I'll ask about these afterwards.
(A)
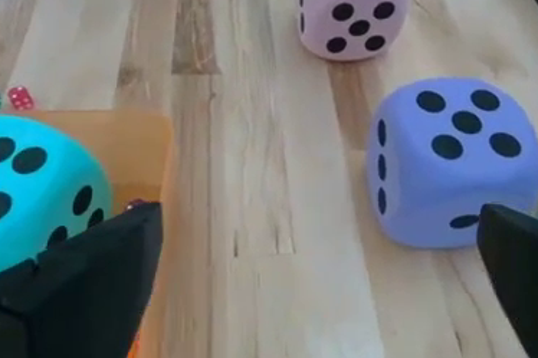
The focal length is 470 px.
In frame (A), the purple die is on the right.
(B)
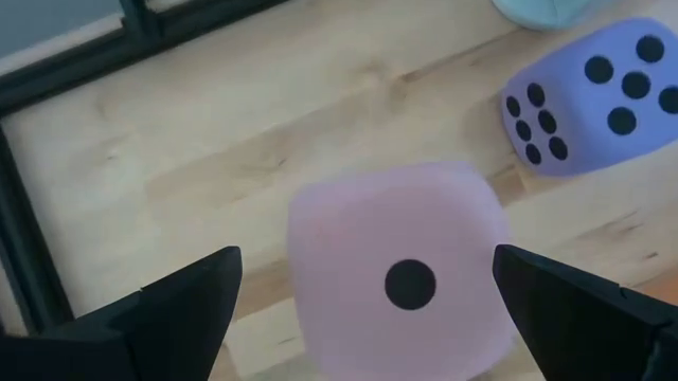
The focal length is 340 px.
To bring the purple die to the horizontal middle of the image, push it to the left.
